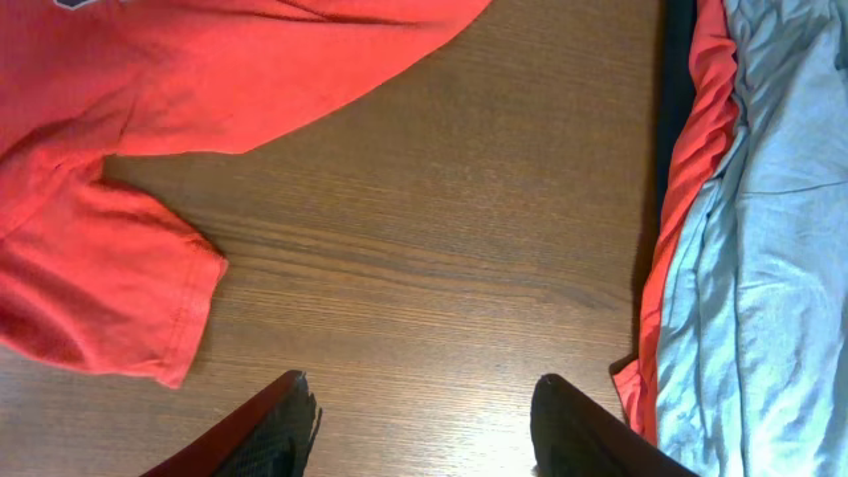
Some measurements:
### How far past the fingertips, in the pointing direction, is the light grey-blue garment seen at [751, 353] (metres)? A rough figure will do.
0.18 metres ahead.

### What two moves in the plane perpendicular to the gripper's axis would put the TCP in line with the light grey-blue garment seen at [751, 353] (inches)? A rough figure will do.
It's 10 inches to the right and 5 inches down in the gripper's frame.

